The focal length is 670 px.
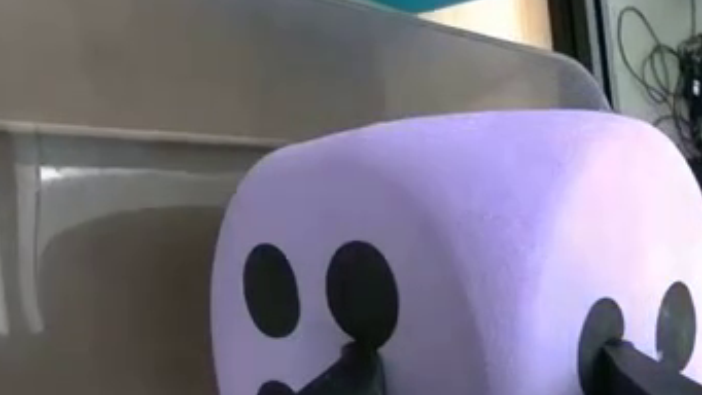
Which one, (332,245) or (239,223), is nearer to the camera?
(332,245)

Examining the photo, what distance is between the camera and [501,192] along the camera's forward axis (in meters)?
0.09

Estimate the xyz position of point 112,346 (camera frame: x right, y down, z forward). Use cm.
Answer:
(-6.0, 3.8, 17.3)

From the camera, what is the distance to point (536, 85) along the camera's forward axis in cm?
29.9

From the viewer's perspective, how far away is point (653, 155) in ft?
0.36

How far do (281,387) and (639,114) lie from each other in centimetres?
212.4

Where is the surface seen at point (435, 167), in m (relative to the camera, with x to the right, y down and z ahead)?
(0.012, -0.004, 0.097)

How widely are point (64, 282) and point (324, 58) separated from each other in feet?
0.35

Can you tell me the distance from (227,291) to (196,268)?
2.39 inches

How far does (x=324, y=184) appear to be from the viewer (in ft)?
0.36

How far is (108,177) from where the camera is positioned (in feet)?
0.59

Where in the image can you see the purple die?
[478, 311]

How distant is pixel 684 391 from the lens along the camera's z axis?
0.255 feet

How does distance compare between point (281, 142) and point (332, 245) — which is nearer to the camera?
point (332, 245)

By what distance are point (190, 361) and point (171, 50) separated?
86 mm

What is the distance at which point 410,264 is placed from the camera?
0.311 ft

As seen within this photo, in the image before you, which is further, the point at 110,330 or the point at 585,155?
the point at 110,330

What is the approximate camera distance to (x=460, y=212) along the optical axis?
0.300 ft
